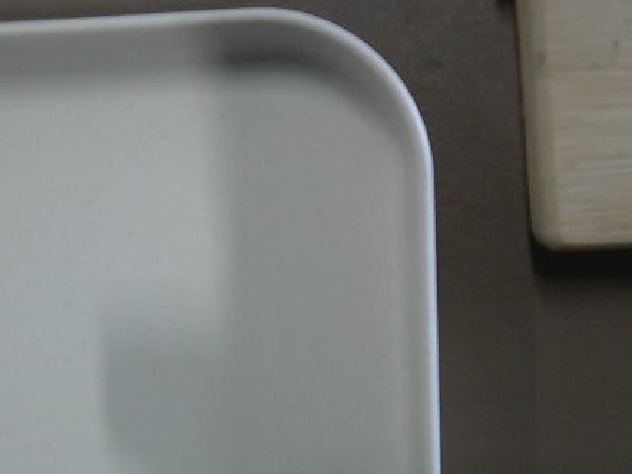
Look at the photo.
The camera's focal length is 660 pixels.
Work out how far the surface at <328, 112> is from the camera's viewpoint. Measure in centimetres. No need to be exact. about 15 centimeters
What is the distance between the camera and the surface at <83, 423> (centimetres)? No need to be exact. about 16 centimeters
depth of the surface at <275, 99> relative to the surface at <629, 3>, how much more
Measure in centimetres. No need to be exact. about 3 centimeters
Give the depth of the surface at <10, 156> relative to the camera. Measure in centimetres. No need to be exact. about 15 centimeters
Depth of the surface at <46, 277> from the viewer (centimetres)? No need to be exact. about 16 centimeters
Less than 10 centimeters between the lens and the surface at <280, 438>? no
